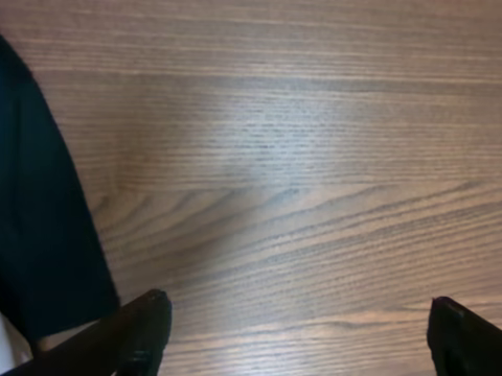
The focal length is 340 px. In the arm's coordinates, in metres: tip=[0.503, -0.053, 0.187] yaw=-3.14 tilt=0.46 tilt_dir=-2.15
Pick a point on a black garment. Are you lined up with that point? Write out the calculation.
Black garment: pixel (35, 255)
Spot straight below the gripper: (240, 211)
Offset right in the image ≈ -0.144 m
Offset up in the image ≈ -0.026 m
Image right, in the arm's axes = (cos(yaw), sin(yaw)) = (cos(-3.14), sin(-3.14)) = (-1.000, -0.002)
Image up, in the arm's axes = (-sin(yaw), cos(yaw)) = (0.002, -1.000)
Move = offset right * image right + offset up * image up = -0.144 * (-1.000, -0.002) + (-0.026) * (0.002, -1.000) = (0.144, 0.026) m
Goal = tip + move = (0.503, -0.053) + (0.144, 0.026) = (0.647, -0.027) m
Distance to move = sqrt(0.144^2 + 0.026^2) = 0.146 m
Lined up (within 0.02 m)? 0.146 >= 0.02, so no
